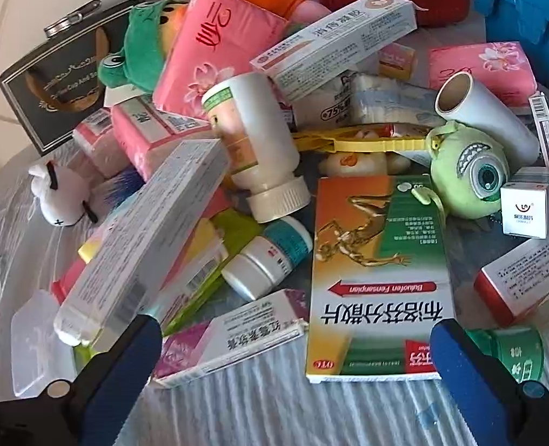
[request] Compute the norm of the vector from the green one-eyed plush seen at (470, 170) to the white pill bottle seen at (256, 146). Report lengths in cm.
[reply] 15
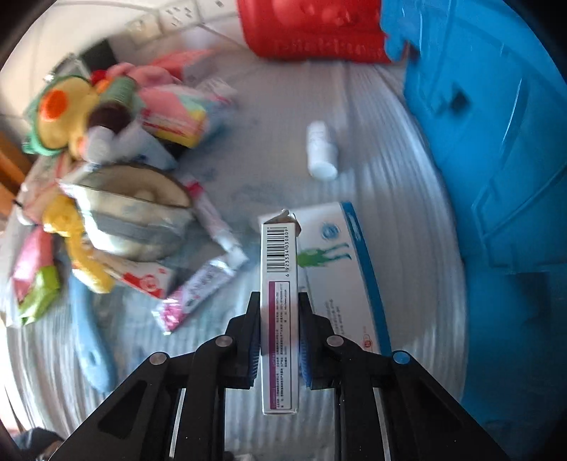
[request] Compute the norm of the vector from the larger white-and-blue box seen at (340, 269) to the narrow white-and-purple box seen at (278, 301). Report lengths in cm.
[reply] 5
